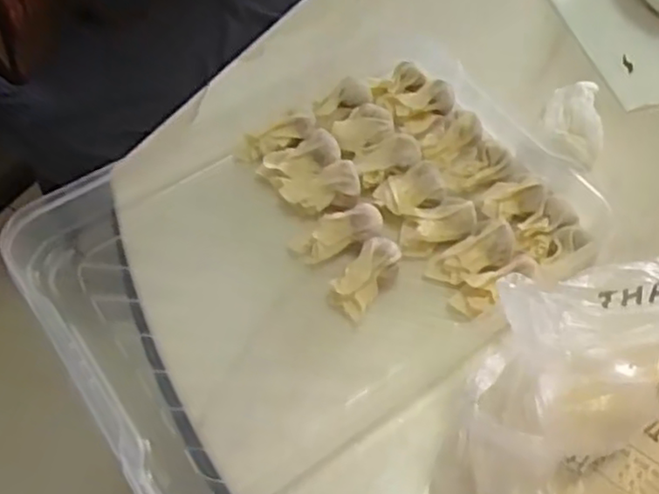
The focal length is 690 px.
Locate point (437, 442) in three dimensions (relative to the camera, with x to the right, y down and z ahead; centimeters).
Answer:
(5.7, 10.2, 35.5)

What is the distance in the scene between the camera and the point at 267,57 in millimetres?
507

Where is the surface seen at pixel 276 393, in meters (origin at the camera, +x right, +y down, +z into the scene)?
(-0.029, 0.081, 0.384)

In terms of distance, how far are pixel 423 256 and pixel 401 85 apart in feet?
0.419

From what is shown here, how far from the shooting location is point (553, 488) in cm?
30.2

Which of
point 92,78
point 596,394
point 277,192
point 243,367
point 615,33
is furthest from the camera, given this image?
point 92,78

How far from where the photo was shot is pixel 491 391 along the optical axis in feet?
0.976

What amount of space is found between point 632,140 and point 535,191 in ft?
0.331

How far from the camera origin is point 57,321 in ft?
1.197

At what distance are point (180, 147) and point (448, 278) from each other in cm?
19.7

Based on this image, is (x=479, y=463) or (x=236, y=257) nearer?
(x=479, y=463)

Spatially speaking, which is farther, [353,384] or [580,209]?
[580,209]

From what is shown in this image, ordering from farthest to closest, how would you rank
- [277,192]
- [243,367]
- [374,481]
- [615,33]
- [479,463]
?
[615,33] → [277,192] → [243,367] → [374,481] → [479,463]

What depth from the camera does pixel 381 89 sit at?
47.5cm

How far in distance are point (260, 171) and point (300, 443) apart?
0.173 metres

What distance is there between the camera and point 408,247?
0.418 m

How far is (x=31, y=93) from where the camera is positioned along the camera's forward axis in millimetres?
885

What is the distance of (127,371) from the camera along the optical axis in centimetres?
38.9

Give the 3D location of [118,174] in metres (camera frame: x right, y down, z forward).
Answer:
(-0.134, -0.045, 0.459)

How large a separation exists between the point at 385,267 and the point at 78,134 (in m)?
0.692

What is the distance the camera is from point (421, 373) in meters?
0.383

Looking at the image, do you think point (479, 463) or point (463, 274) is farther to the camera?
point (463, 274)

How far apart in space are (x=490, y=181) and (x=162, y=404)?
24.0cm
